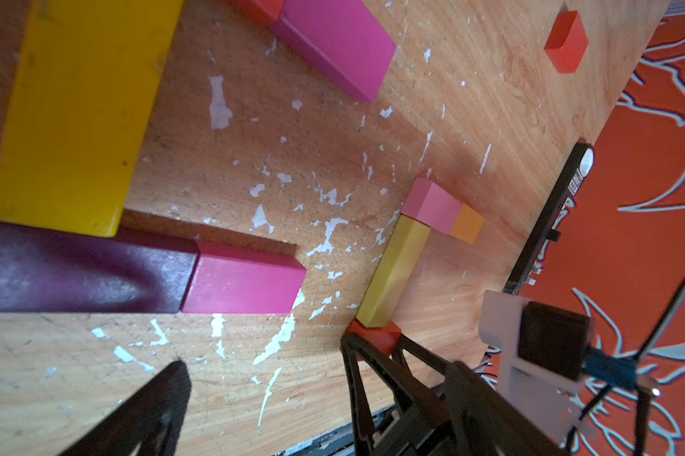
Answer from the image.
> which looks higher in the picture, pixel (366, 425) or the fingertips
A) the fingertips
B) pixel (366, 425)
A
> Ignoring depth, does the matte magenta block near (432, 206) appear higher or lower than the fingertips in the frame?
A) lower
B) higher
B
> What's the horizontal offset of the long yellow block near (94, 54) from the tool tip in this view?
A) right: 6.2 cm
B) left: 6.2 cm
B
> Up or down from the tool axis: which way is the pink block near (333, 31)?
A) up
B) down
A
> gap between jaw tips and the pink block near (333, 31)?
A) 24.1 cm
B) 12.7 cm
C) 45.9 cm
B
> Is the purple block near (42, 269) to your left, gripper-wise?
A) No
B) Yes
B
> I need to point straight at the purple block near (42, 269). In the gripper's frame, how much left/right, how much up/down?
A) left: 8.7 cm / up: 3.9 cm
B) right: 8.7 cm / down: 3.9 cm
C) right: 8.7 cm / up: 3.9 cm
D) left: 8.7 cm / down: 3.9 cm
A
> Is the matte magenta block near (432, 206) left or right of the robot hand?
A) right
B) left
A
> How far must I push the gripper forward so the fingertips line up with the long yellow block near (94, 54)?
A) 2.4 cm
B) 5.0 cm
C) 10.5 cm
A
